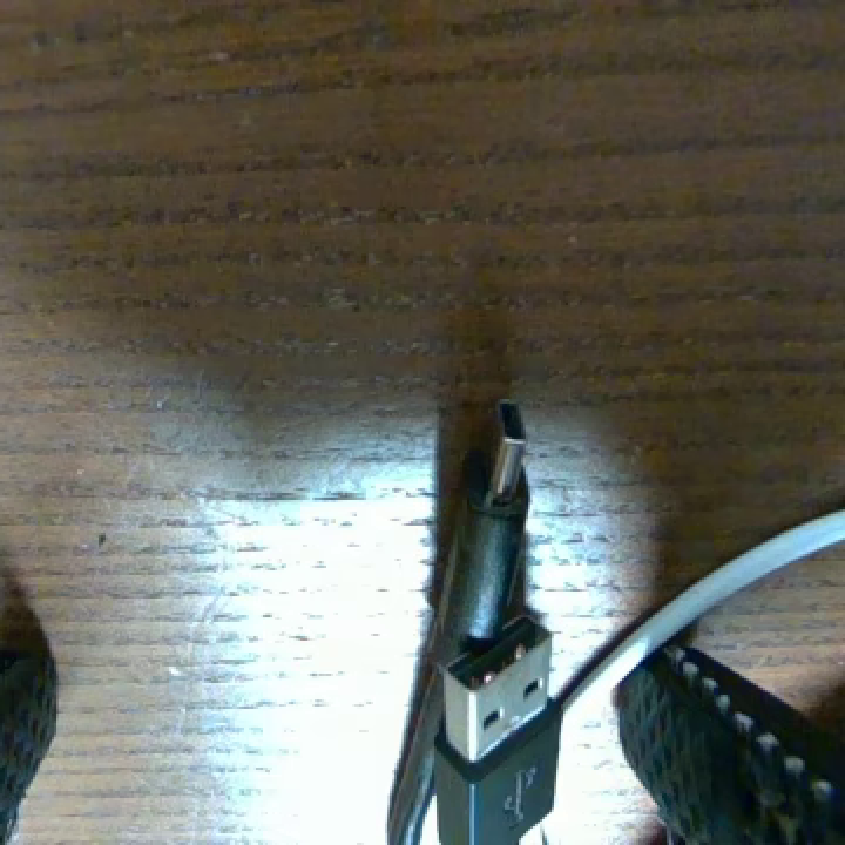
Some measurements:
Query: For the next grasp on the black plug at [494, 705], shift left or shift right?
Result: Right.
